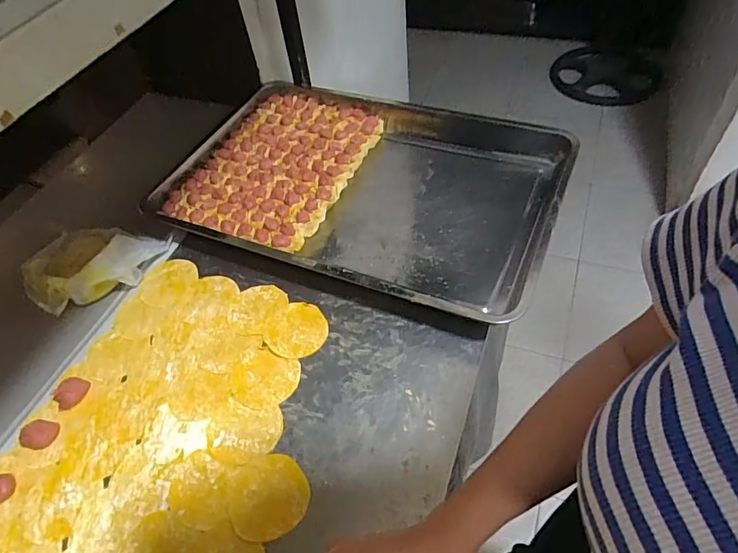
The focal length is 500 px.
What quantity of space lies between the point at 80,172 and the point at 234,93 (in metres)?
0.296

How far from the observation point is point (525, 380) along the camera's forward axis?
1416mm

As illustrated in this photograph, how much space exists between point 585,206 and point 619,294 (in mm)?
393

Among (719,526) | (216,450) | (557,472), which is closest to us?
(719,526)

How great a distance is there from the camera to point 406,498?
502mm

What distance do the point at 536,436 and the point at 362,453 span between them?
0.223m

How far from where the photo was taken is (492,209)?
0.746m

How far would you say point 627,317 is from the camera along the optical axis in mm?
1505

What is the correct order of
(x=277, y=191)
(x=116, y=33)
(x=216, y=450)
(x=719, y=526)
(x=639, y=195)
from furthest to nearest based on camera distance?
(x=639, y=195)
(x=277, y=191)
(x=116, y=33)
(x=216, y=450)
(x=719, y=526)

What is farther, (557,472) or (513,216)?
(513,216)

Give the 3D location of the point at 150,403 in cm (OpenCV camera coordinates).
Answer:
(-26.3, 15.2, 59.6)

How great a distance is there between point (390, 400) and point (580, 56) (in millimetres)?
2258

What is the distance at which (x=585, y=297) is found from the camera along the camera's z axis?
1542 millimetres

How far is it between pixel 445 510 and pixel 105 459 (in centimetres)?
40.5

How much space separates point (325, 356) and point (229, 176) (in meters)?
0.371

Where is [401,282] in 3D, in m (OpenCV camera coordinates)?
(0.044, 0.008, 0.678)

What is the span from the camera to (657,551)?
191 millimetres

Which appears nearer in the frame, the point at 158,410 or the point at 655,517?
the point at 655,517

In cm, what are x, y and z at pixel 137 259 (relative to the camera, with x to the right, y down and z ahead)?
(-33.2, -2.4, 71.3)

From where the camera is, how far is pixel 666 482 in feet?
0.636

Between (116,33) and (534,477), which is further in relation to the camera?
(116,33)

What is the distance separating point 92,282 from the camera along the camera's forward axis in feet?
2.199

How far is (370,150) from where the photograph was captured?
865mm
